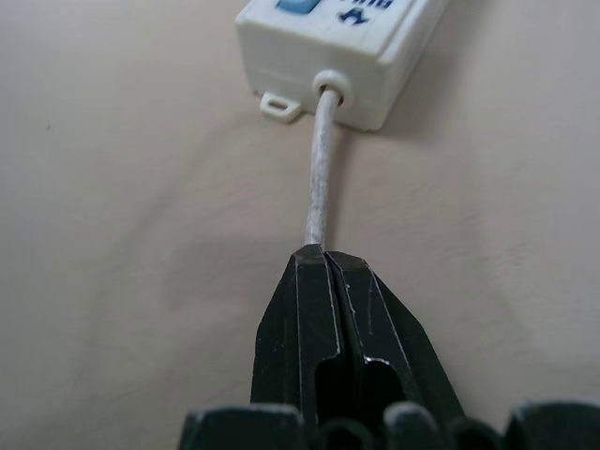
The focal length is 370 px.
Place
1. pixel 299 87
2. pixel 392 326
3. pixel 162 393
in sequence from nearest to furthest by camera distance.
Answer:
pixel 392 326 < pixel 162 393 < pixel 299 87

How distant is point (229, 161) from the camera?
149mm

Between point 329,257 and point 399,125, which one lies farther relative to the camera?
point 399,125

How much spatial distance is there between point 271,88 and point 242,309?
91 mm

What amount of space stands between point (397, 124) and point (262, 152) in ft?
0.190

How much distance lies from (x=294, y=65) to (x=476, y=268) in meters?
0.097

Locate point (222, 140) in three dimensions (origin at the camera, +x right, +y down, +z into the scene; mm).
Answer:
(-30, -35, 154)

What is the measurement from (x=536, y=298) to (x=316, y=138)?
0.091m

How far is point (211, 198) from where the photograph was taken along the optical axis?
14.1cm

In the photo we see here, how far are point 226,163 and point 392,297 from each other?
9.8 centimetres

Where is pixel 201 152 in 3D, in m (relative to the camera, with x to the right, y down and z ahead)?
(-0.039, -0.030, 0.152)

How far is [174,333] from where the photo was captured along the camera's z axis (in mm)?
118

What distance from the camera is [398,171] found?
143 millimetres

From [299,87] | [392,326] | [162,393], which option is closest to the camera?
[392,326]

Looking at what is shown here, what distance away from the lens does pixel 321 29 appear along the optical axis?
0.422ft

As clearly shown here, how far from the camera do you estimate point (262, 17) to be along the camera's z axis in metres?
0.132

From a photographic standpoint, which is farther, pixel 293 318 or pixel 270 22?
pixel 270 22

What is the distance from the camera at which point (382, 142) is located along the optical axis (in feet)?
0.494

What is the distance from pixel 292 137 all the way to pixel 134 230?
0.071 m

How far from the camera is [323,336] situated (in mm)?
62

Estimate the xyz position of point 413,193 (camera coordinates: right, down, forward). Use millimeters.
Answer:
(44, -12, 139)

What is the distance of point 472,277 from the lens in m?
0.123
